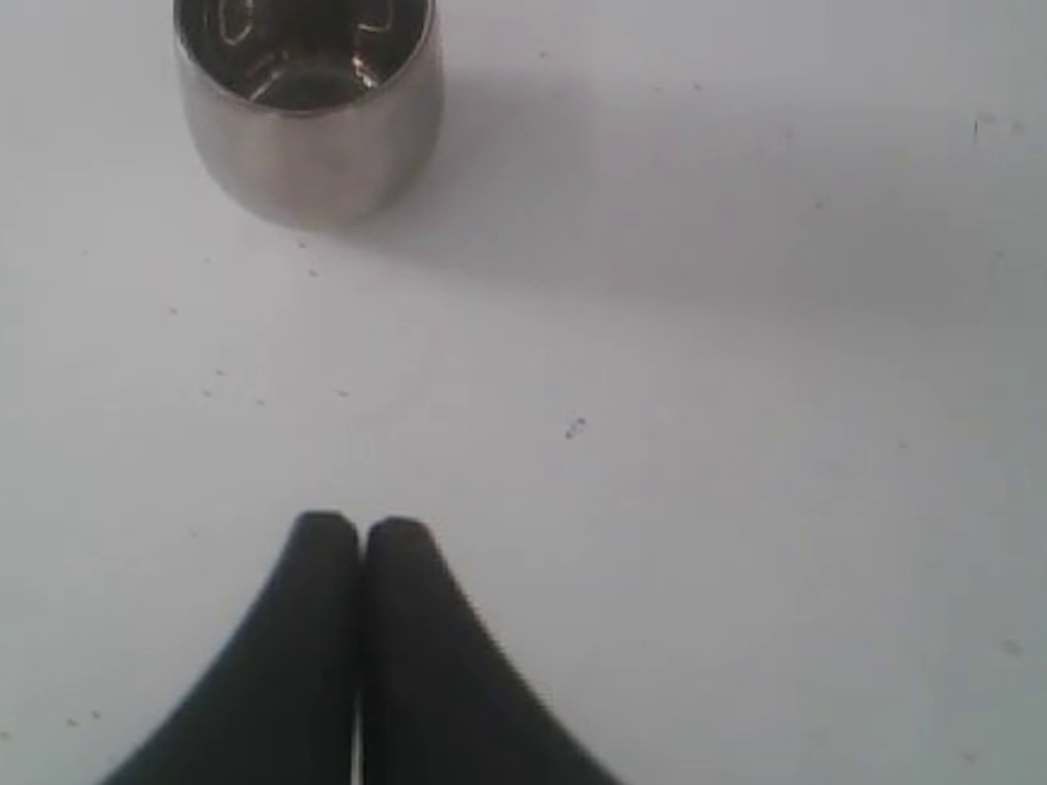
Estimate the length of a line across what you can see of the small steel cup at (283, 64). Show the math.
Physical size ≈ 6.6 cm
Edges: (182, 74), (439, 50)
Size in pixels = √((439 - 182)² + (74 - 50)²) = 258 px
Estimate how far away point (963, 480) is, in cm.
32.7
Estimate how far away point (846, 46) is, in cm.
38.4
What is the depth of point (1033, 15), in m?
0.386
